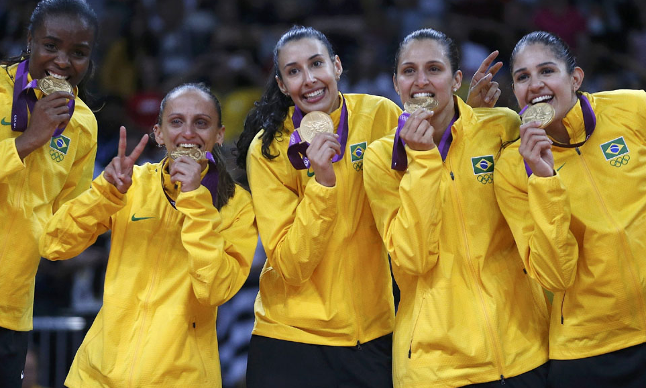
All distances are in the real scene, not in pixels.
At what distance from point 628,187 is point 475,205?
642 mm

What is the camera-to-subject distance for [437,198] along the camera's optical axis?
7.03 meters

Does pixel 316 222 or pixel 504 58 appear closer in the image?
pixel 316 222

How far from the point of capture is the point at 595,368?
271 inches

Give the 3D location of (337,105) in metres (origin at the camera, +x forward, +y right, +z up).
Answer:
(7.88, 0.07, 0.42)

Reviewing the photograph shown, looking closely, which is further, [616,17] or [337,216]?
[616,17]

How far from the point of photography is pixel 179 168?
739cm

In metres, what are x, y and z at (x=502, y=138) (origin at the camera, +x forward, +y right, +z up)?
(7.46, 0.80, 0.24)

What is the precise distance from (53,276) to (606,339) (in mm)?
8252

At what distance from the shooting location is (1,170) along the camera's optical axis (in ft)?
24.2

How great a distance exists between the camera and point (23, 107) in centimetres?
787

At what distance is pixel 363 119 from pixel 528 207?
1.20 metres

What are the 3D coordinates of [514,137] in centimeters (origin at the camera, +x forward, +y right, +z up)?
(750, 85, 25)

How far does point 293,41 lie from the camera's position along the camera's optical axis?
7.92 metres

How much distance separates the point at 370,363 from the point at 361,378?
88 mm

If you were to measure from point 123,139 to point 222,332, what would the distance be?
18.5 feet

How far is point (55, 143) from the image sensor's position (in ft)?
26.5

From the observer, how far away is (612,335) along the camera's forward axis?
694 cm

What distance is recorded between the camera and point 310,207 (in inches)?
283

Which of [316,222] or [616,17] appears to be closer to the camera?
[316,222]

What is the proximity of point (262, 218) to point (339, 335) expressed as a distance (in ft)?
2.20
